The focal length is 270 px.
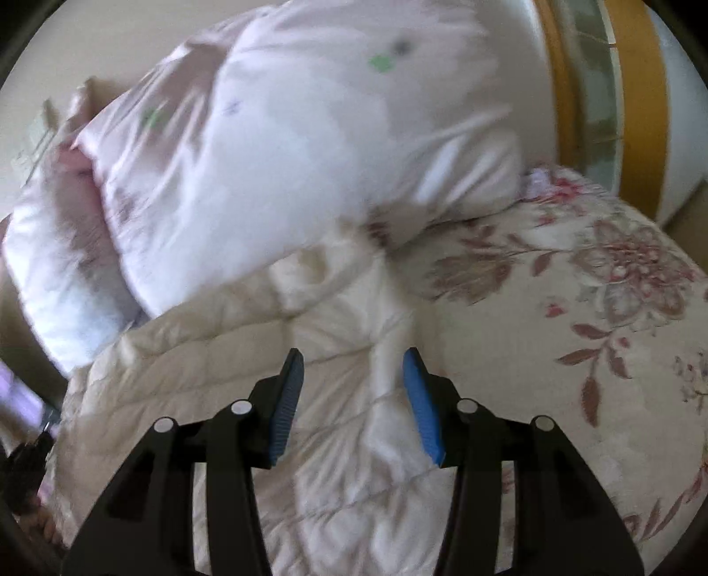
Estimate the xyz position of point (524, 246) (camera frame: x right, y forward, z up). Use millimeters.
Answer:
(180, 241, 46)

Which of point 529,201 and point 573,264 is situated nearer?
point 573,264

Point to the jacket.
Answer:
(221,355)

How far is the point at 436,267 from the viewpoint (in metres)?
0.27

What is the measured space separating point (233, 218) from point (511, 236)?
28.4 cm

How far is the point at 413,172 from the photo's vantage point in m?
0.22

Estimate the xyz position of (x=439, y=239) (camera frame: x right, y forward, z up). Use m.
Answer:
(0.099, 0.294, 0.058)

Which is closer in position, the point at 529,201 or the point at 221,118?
the point at 221,118

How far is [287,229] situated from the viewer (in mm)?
235

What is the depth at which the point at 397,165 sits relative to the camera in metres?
0.21

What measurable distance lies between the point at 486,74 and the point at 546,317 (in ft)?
0.84

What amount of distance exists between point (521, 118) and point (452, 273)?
34.4cm

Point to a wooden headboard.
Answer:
(637, 89)

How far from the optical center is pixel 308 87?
178 mm

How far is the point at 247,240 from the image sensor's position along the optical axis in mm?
237

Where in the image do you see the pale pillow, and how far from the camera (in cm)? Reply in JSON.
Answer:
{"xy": [310, 155], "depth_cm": 20.3}

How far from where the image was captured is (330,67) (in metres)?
0.17

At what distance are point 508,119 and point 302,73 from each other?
0.773ft

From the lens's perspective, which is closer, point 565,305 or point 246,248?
point 565,305

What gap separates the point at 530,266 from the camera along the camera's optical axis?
0.22 metres
